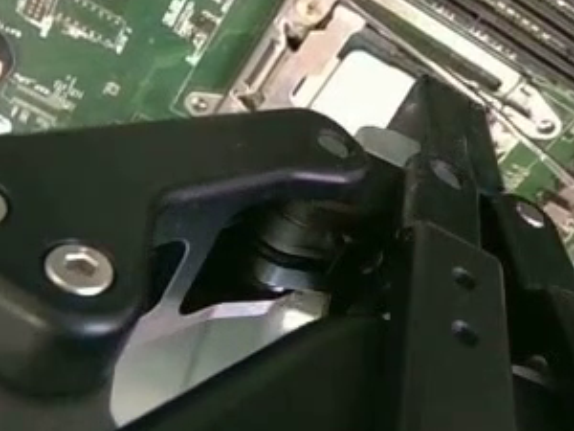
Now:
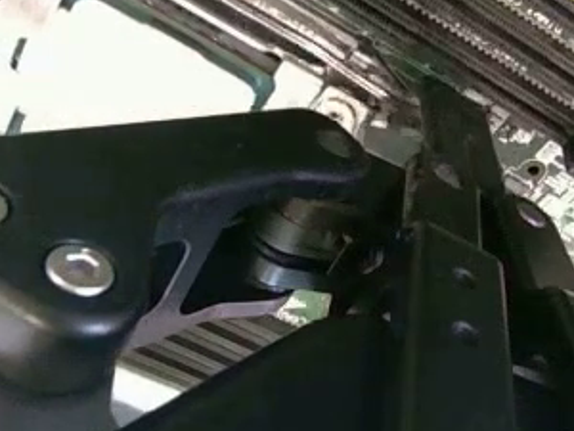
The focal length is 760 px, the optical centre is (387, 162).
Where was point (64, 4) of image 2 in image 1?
[339, 55]
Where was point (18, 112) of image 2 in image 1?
hidden
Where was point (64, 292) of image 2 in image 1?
on the gripper
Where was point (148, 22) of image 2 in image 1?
[392, 65]
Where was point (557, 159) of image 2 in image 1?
out of view
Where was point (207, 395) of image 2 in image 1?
on the gripper
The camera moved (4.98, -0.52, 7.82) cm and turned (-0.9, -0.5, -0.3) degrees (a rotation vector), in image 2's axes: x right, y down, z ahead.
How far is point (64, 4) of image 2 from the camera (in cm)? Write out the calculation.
Same point in image 1: (339, 55)
Lens distortion: small
Corrected for the turn = (339, 55) rotated by (0.9, 0.5, 0.3) degrees = (346, 43)
Parallax in x = 346 − 64 = 282 px
Pixels from centre = 346 − 387 = -41 px
Depth = (focal length × move right − pixels from centre × move ahead) / parallax = (760 × 4.98 − (-41) × 7.82) / 282 = (3784.8 − (-320.62)) / 282 = 4105.42 / 282 = 14.6 cm
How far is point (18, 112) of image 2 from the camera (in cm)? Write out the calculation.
Same point in image 1: hidden, so can't triangulate
Depth by eye ≈ 15.9 cm
